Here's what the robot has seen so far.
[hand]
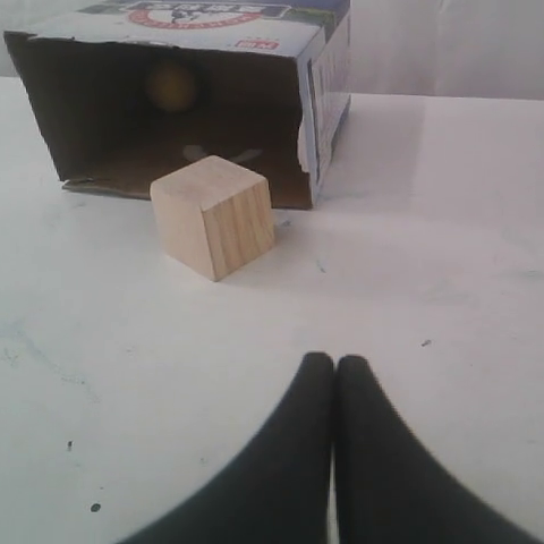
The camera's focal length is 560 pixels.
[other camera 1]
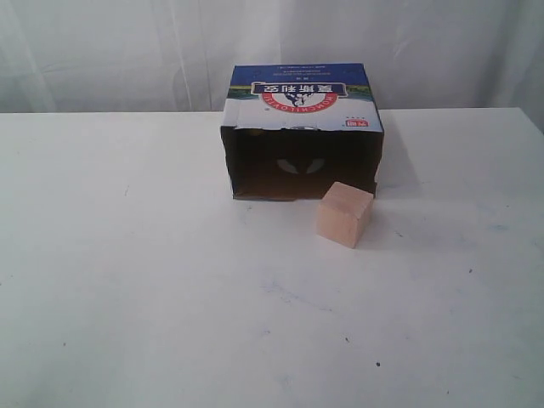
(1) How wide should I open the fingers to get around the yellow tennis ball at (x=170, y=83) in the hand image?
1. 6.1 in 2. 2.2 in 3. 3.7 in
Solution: 2
